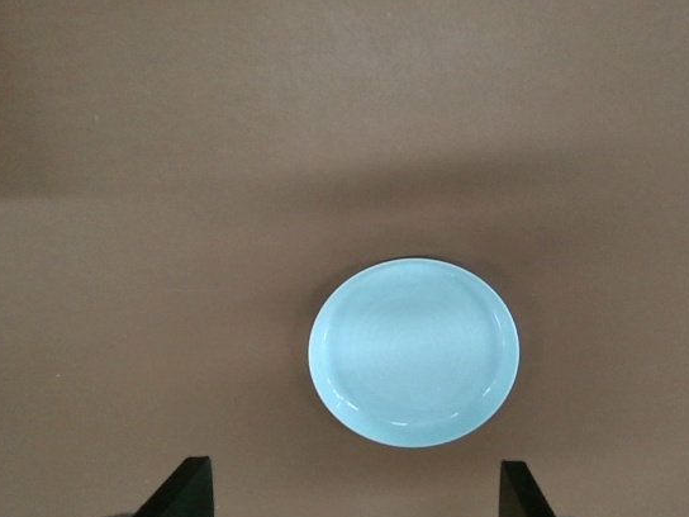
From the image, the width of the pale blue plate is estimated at 18.5cm.
